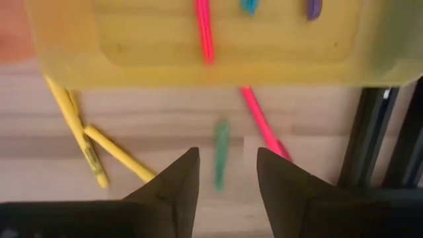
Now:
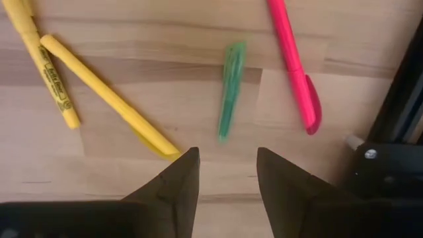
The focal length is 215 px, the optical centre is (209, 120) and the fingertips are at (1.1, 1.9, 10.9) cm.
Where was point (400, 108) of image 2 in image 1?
[359, 151]
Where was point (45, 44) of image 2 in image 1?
[87, 132]
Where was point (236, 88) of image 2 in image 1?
[225, 152]
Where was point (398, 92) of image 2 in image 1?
[355, 141]
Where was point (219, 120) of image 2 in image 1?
[214, 175]
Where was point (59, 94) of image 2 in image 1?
[94, 165]
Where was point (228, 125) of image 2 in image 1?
[221, 178]
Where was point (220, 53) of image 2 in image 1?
[211, 129]
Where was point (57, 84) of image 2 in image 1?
[94, 158]
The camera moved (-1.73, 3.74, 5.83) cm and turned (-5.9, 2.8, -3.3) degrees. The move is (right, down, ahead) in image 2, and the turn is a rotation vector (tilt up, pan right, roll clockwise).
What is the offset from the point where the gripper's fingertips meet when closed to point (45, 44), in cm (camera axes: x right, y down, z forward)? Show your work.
Same point in image 1: (87, 132)
Lens distortion: small
Without the rotation = (87, 132) rotated by (5.9, -2.8, 3.3) degrees = (73, 102)
Disparity in y = 102 - 44 = 58 px
Pixels from centre = 102 - 120 = -18 px
Depth = (focal length · move down - pixels from centre · move ahead) / disparity = (215 · 3.74 - (-18) · 5.83) / 58 = (804.1 - (-104.94)) / 58 = 909.04 / 58 = 15.7 cm
Right of the camera = (x - centre x) · depth / focal length = (45 - 209) · 15.7 / 215 = -12.0 cm
Down from the camera = (y - centre y) · depth / focal length = (44 - 120) · 15.7 / 215 = -5.5 cm
Offset = (right, down, depth) - fingertips = (-12.0, -5.5, 15.7) - (1.1, 1.9, 10.9) = (-13.1, -7.4, 4.8) cm
Between the fingers? no
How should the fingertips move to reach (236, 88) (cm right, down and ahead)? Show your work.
Same point in image 1: (225, 152)
Lens distortion: small
Without the rotation = (225, 152) rotated by (5.9, -2.8, 3.3) degrees = (213, 130)
Disparity in y = 130 - 88 = 42 px
Pixels from centre = 130 - 120 = 10 px
Depth = (focal length · move down - pixels from centre · move ahead) / disparity = (215 · 3.74 - 10 · 5.83) / 42 = (804.1 - 58.3) / 42 = 745.8 / 42 = 17.8 cm
Right of the camera = (x - centre x) · depth / focal length = (236 - 209) · 17.8 / 215 = 2.2 cm
Down from the camera = (y - centre y) · depth / focal length = (88 - 120) · 17.8 / 215 = -2.6 cm
Offset = (right, down, depth) - fingertips = (2.2, -2.6, 17.8) - (1.1, 1.9, 10.9) = (1.1, -4.5, 6.9) cm
Between the fingers? no
